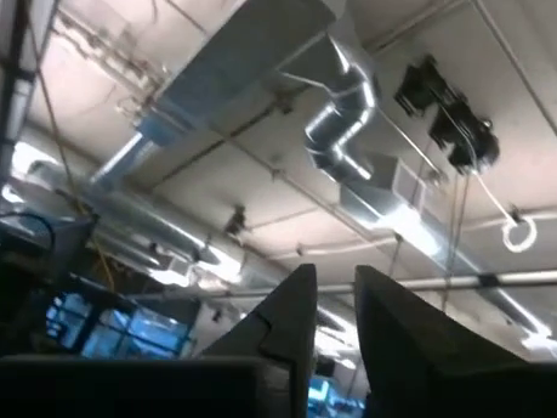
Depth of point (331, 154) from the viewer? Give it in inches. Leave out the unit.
93.4
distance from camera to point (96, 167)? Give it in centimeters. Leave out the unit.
425.0
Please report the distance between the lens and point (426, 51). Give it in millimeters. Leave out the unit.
1848
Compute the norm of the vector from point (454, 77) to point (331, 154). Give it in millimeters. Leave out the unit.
797
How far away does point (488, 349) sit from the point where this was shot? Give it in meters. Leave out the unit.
0.059
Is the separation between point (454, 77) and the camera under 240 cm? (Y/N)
Y
